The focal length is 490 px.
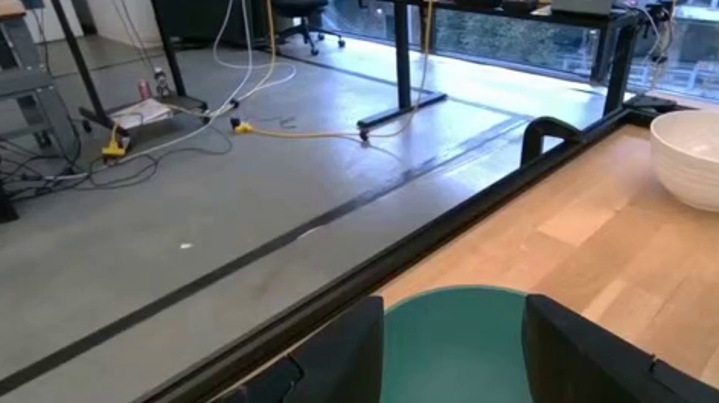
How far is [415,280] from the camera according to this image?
446 millimetres

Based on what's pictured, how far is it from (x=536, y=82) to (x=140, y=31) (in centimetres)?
346.8

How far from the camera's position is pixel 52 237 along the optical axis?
2.39 m

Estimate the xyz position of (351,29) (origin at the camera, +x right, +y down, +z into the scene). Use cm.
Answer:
(-6.3, -165.1, 489.5)

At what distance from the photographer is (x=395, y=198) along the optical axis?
2.42 meters

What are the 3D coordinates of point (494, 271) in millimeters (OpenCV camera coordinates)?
(127, 66, 448)

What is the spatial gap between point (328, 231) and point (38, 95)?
1.74 metres

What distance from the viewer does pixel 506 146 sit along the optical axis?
283.5cm

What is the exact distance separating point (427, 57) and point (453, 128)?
1410mm

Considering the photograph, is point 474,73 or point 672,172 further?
point 474,73

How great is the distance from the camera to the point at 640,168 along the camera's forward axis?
59.8 centimetres

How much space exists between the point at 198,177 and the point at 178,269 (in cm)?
84.3

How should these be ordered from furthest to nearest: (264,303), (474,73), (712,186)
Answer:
(474,73) → (264,303) → (712,186)

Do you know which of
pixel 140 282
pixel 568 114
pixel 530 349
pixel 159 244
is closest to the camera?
pixel 530 349

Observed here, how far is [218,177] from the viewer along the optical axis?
2.78m

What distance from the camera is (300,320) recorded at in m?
0.40

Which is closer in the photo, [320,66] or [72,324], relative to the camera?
[72,324]

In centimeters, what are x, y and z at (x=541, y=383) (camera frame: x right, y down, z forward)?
(3.4, 3.5, 8.8)

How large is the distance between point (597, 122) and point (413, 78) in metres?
3.33

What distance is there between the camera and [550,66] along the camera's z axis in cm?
371.7

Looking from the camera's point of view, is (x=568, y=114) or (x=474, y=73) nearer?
(x=568, y=114)

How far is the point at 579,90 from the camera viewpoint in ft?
11.66

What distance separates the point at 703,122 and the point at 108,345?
1.82m
